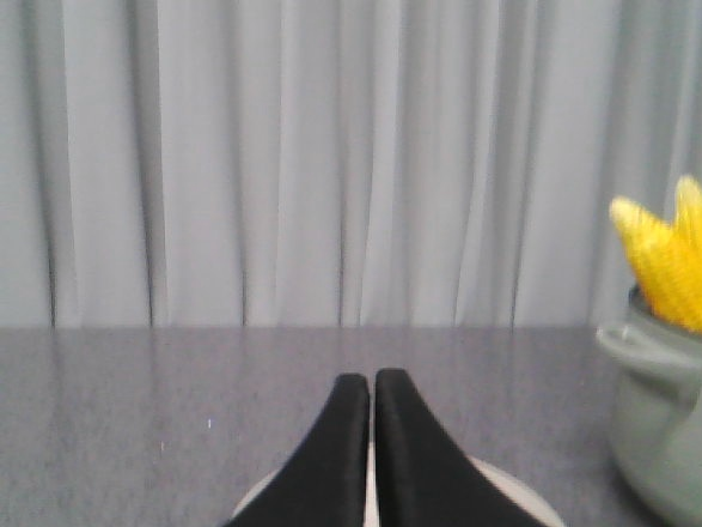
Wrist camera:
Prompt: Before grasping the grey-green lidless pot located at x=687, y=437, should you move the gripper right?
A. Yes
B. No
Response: A

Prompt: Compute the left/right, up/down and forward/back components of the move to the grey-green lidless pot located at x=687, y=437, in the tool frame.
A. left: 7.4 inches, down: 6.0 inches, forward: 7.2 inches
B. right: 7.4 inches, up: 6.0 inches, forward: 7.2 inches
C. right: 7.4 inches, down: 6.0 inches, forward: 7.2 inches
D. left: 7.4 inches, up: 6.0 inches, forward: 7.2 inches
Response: C

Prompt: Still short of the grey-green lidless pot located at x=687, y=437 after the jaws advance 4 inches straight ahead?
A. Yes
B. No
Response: A

